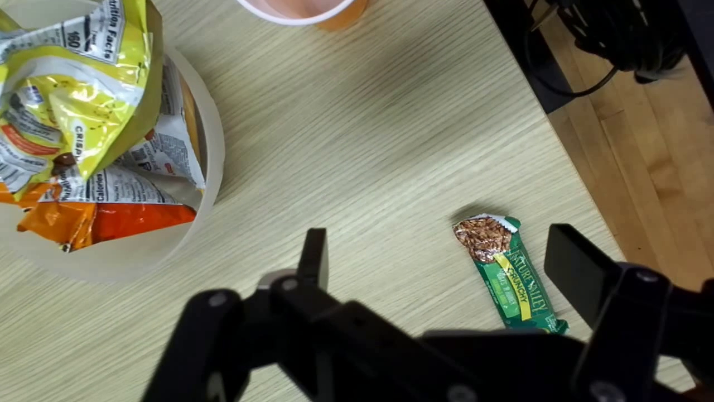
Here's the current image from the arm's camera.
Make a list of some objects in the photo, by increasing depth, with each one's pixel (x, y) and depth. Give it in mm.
- yellow snack bag: [84, 90]; 237 mm
- orange snack bag: [30, 199]; 274 mm
- orange snack bag: [116, 202]; 287 mm
- white plastic bowl: [126, 259]; 331 mm
- green granola bar: [494, 243]; 333 mm
- black cable bundle: [641, 37]; 369 mm

